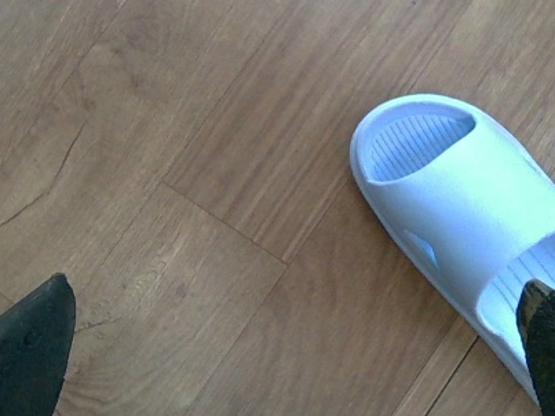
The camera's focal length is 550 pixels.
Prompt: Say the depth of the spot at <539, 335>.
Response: Looks like 3.8 in.

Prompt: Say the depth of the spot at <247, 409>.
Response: Looks like 14.3 in.

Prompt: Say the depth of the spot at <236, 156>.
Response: Looks like 15.2 in.

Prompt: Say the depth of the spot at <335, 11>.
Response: Looks like 15.5 in.

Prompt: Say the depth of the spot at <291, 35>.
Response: Looks like 15.5 in.

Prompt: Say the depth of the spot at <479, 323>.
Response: Looks like 12.7 in.

